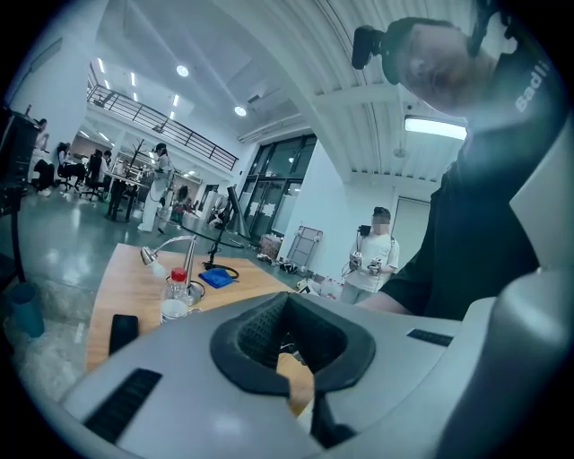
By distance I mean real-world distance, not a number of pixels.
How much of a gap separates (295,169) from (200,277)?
4113mm

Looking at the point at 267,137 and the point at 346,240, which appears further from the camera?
the point at 267,137

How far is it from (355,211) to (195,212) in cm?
540.0

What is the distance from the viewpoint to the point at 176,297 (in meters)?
0.213

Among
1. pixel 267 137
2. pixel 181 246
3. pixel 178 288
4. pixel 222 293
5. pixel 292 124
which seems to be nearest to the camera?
pixel 178 288

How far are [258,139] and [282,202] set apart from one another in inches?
125.23

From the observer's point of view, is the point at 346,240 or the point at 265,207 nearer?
the point at 346,240

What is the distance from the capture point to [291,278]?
2.536 metres

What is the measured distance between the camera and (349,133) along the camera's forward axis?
5.740 feet

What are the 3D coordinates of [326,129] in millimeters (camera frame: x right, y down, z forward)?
(576, -1433, 1663)

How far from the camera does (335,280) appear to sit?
8.423 ft

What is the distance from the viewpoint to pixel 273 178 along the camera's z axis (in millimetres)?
4555

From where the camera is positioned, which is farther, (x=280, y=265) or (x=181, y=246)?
(x=280, y=265)

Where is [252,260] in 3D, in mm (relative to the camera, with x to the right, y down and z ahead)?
(-741, 690, 2804)

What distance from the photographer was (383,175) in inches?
95.47

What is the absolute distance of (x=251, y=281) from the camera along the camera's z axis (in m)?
0.817

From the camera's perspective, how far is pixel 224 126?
180.28 inches

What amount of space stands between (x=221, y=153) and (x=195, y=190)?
1899 mm

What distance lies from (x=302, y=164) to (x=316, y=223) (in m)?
2.086

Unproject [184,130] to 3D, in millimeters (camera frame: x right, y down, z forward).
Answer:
(-3755, -3587, 3585)

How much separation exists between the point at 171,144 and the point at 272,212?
4464 mm

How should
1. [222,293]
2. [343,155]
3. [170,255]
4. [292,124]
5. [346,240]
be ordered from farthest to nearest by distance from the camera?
[292,124] > [346,240] > [343,155] > [170,255] > [222,293]

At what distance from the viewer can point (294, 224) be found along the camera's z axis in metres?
3.371
